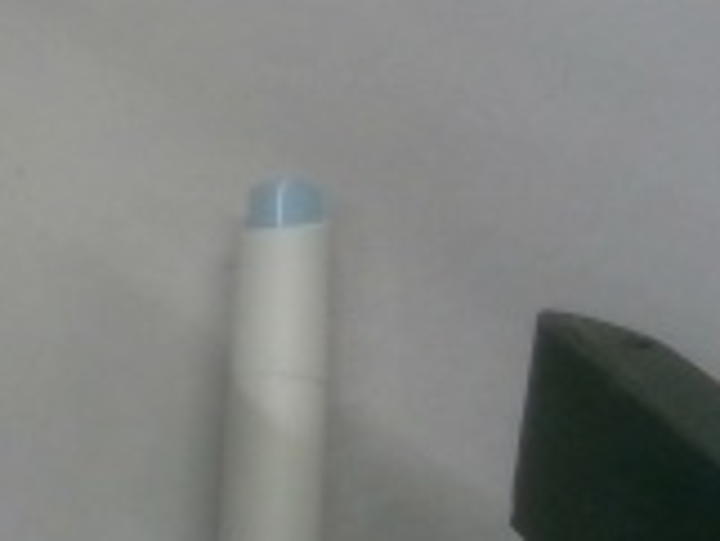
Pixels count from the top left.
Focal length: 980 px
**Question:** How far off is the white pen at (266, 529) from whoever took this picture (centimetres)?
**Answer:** Roughly 12.0 centimetres from the viewpoint.

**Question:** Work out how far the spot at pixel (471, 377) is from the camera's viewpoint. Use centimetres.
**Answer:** Roughly 14.1 centimetres from the viewpoint.

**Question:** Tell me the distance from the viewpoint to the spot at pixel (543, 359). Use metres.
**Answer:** Its depth is about 0.098 metres.

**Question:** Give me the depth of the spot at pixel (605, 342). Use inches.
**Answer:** It's 3.7 inches away.

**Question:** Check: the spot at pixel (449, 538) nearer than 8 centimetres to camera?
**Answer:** no

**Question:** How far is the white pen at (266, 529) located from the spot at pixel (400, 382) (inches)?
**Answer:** ~1.2 inches

